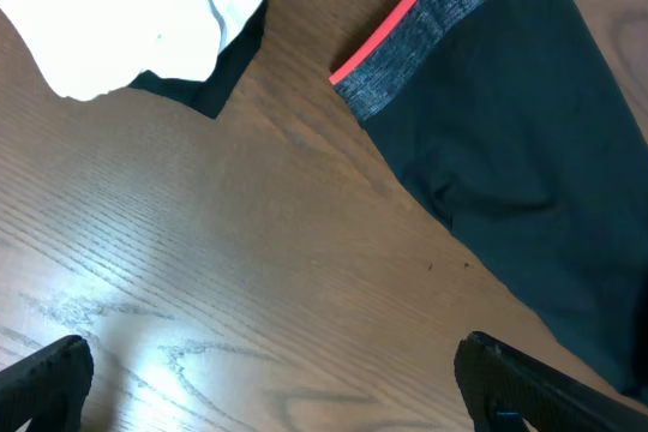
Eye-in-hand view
Prompt: Which way should you move, and how far in each direction, so you point directly at the white garment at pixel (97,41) (cm)? Use signs: + is right and down.
Response: -11, -6

Prompt: How far must the arm move sideways so the gripper is aligned with the dark cloth at pixel (501,126) (cm)? Count right as positive.
Response: 20

Prompt: How far should the end effector advance along its axis to be level with the white garment (cm)?
Response: 20

Prompt: How far past the fingertips, in the pointing direction, is the dark cloth at pixel (501,126) (cm)?
Response: 28

